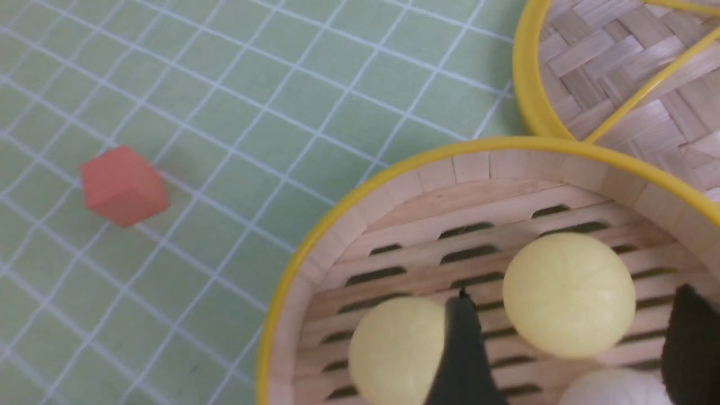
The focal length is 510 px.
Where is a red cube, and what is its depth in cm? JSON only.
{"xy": [122, 186], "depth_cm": 32.6}
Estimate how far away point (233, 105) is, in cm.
37.7
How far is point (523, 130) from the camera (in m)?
0.31
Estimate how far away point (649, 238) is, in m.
0.24
